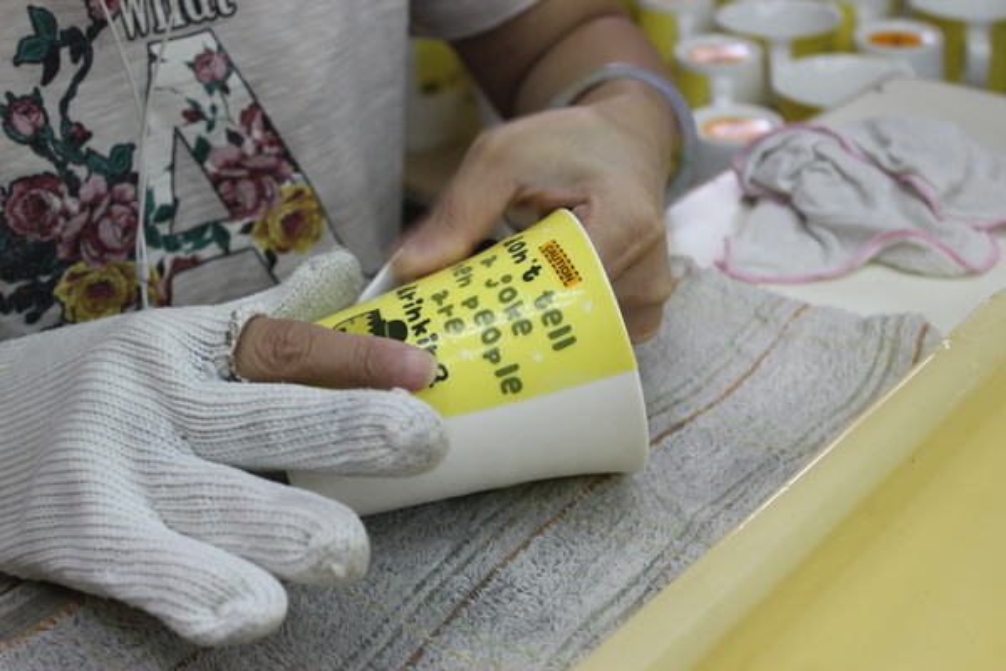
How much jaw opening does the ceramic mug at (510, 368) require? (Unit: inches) About 3.7 in, judging by the image.
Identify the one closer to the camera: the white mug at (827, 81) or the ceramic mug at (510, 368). The ceramic mug is closest.
